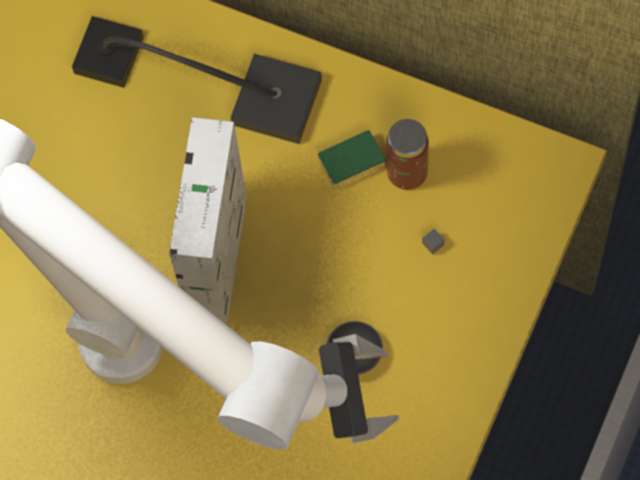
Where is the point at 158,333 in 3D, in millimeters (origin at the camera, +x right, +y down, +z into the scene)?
(-196, 113, 2701)

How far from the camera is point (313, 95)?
3.373 meters

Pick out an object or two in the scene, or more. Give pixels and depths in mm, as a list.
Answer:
- box [209,215]: 3044 mm
- jar [407,154]: 3219 mm

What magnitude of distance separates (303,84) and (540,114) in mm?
443

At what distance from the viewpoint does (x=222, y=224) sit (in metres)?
3.093

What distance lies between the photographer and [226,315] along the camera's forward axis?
325.8 cm

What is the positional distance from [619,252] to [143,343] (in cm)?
132.7

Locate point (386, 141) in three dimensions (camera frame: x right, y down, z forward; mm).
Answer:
(97, -144, 3247)

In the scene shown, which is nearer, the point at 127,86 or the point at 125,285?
the point at 125,285

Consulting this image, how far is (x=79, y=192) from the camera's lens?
3.360m

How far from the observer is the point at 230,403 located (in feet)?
8.784

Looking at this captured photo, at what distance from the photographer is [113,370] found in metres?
3.219

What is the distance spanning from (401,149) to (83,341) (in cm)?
53.4

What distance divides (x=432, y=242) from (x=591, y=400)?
0.981 metres

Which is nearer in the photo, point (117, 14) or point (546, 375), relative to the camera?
point (117, 14)

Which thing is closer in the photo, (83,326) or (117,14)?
(83,326)

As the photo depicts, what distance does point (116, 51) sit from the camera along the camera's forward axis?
340.9 cm

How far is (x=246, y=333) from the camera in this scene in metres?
3.269
